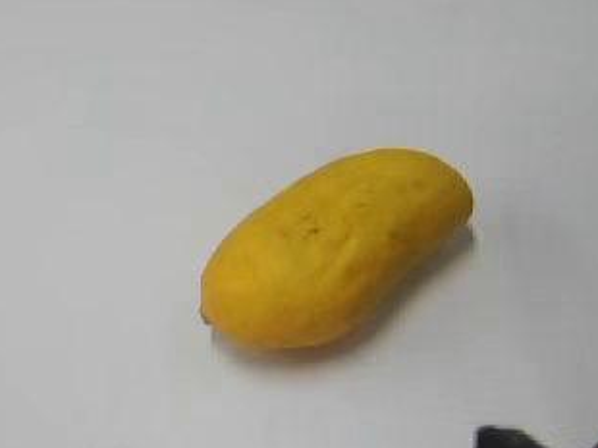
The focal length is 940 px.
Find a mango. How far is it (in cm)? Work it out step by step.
Location: (321, 255)
Edges: (236, 339), (423, 152)
Span in the image = sqrt((423 - 236)**2 + (339 - 152)**2) = 264 px
True span ~ 11.1 cm
Distance = focal length * true span / span in the image = 940 * 11.1 / 264 = 39.5 cm
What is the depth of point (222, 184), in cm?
45.6
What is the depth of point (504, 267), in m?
0.407
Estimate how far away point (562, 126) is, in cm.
44.2
